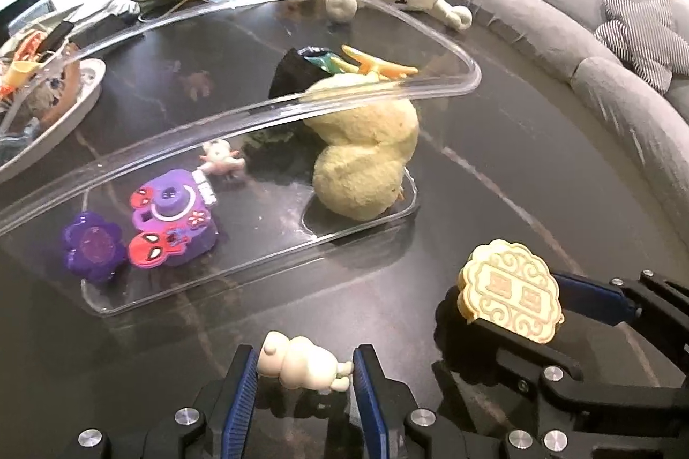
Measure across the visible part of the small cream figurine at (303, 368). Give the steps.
Actual size ~ 1.7 cm
Edges: (300, 386), (310, 340)
Size in pixels = sqrt((310 - 300)**2 + (386 - 340)**2) = 47 px
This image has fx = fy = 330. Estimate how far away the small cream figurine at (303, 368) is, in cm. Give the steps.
Distance = focal length * actual size / size in pixels = 330 * 1.7 / 47 = 11.9 cm
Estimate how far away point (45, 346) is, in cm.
15.2
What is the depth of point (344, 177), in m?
0.16
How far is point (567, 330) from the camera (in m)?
0.15
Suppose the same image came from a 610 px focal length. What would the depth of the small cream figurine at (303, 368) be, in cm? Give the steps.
Distance = focal length * actual size / size in pixels = 610 * 1.7 / 47 = 22.1 cm
